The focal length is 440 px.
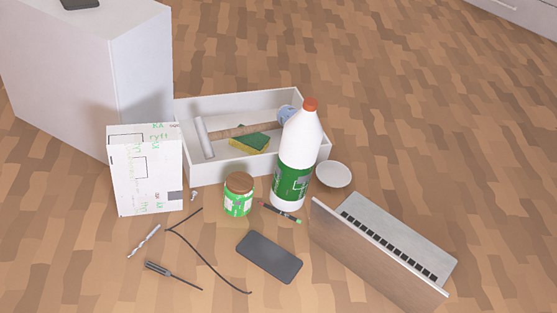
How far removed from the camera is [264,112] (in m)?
1.332

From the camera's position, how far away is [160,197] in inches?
38.77

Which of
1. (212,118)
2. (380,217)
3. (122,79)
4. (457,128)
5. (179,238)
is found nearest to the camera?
(122,79)

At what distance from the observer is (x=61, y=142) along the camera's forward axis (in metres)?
1.129

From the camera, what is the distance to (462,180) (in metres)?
1.254

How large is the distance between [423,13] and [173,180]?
5.093 ft

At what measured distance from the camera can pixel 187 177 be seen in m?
1.099

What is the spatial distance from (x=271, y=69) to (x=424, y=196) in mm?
669

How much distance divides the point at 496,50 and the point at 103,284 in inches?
69.19

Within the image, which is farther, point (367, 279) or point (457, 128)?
point (457, 128)

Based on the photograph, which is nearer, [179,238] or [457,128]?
[179,238]

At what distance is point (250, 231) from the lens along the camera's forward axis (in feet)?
3.316

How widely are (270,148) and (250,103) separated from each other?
0.167m

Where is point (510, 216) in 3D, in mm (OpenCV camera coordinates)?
(627, 162, 1181)

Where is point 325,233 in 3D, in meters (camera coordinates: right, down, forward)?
(0.101, 0.167, 0.943)

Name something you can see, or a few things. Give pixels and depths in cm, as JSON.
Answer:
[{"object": "phone", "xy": [269, 256], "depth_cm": 97.2}, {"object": "bowl", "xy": [333, 174], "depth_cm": 118.9}, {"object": "laptop", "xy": [378, 258], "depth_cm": 84.4}]

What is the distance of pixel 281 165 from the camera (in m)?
0.989

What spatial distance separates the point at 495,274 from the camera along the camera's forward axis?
1040 millimetres
